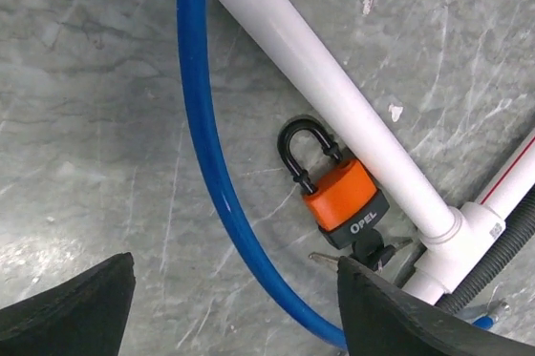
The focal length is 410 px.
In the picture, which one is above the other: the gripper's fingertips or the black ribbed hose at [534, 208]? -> The black ribbed hose at [534, 208] appears above the gripper's fingertips in the picture.
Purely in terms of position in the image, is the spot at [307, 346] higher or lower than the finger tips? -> In the image, the spot at [307, 346] appears lower than the finger tips.
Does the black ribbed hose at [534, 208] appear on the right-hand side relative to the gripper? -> Yes.
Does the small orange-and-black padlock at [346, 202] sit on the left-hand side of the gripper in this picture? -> No.
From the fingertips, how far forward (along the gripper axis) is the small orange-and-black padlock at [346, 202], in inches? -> Still 3.5 in.
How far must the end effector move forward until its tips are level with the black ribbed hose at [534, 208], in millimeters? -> Estimated 135 mm.
